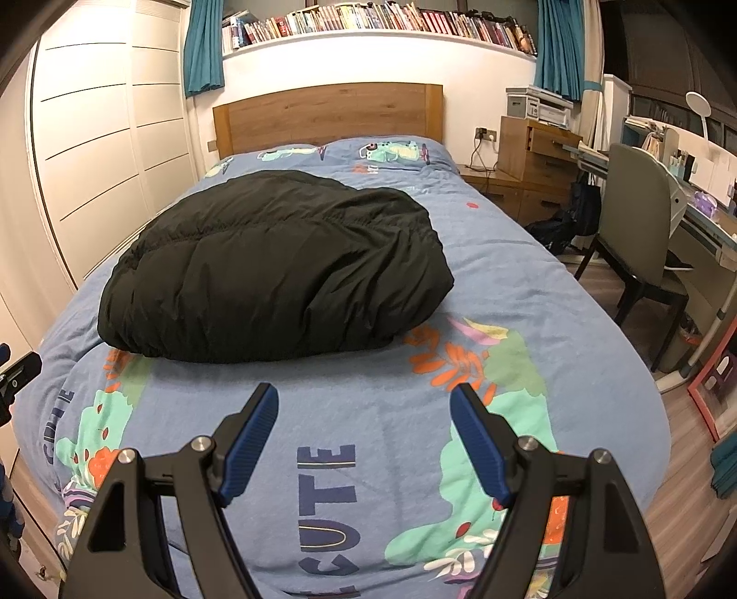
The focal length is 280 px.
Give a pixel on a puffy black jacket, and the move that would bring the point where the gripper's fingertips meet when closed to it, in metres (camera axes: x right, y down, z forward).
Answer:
(276, 272), offset (-0.097, -0.077, 0.164)

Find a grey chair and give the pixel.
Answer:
[640, 235]

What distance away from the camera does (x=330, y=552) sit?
181mm

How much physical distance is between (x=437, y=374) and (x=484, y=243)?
39.2 cm

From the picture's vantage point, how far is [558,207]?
4.930 ft

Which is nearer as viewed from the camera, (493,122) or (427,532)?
(427,532)

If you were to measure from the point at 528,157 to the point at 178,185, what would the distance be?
2.317 m

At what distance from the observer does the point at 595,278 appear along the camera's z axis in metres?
1.348

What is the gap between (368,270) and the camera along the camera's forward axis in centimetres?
30.0

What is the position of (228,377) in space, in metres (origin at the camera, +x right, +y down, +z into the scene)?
(-0.180, 0.089, 0.335)

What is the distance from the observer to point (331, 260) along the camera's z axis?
0.304m

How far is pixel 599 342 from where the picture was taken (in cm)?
34.1

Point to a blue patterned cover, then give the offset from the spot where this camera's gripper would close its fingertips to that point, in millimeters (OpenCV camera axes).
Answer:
[368, 414], offset (3, 76, 161)

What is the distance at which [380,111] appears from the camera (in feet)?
4.938

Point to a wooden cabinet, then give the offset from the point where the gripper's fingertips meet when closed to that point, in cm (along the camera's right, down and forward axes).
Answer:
[529, 152], offset (100.0, -99.3, 118.4)

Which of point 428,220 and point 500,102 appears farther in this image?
point 500,102

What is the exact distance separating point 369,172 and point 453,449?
117.1 cm

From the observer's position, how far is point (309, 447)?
264 millimetres

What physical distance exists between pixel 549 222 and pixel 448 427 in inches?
63.28

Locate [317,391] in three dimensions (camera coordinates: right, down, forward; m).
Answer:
(-0.055, 0.094, 0.315)

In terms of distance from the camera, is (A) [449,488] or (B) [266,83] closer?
(A) [449,488]
